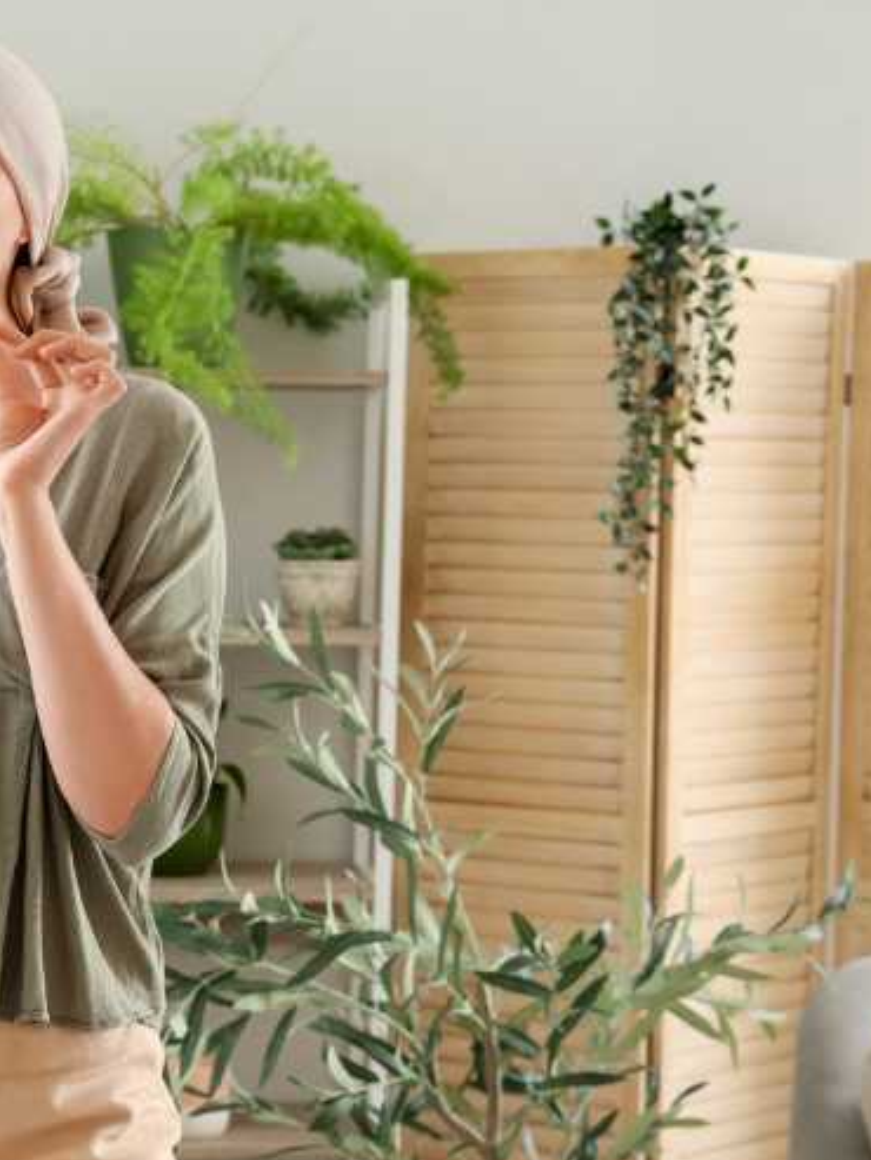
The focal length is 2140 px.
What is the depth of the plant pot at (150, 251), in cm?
367.4
